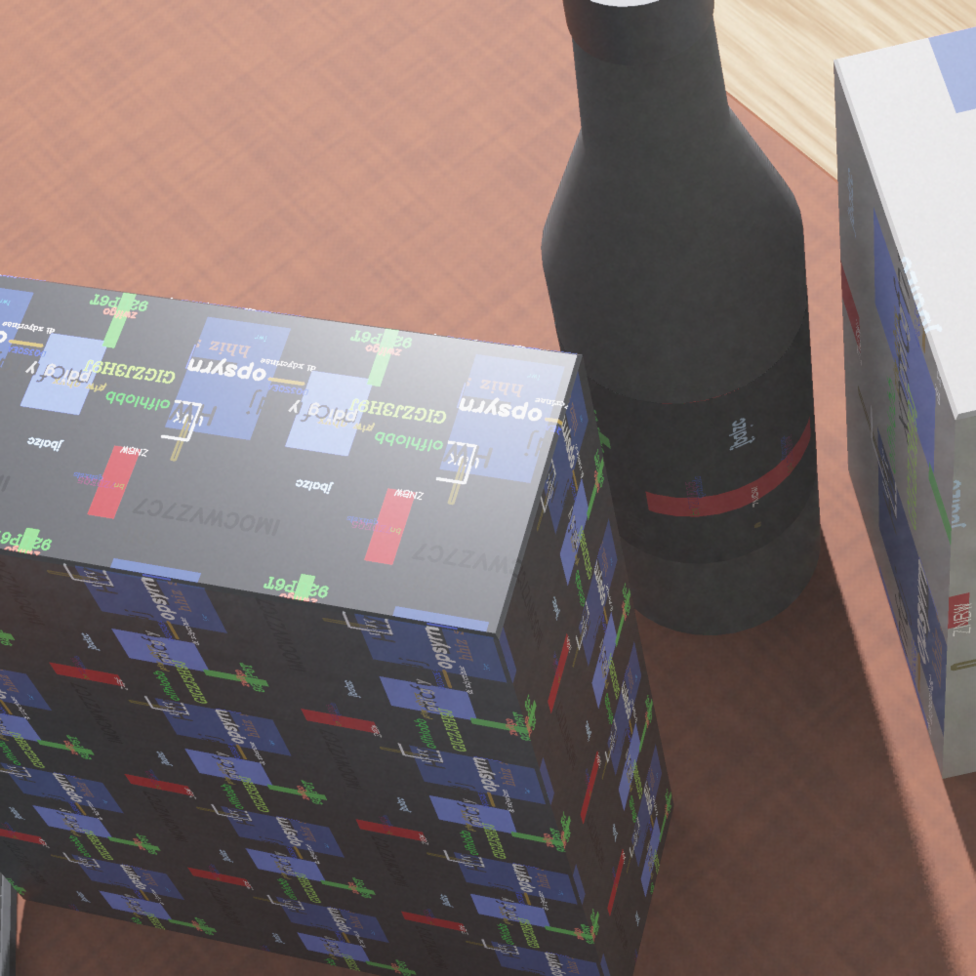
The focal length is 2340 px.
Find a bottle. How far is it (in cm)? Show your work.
Position in the image: (686, 320)
Endpoints: (554, 323), (807, 306)
Span in pixels = √((807 − 554)² + (323 − 306)²) = 254 px
Actual span ≈ 5.9 cm
Depth = focal length × actual span / span in pixels = 2340 × 5.9 / 254 = 54.4 cm
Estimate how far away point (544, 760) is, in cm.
45.4
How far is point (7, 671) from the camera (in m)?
0.481
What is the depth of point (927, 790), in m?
0.602
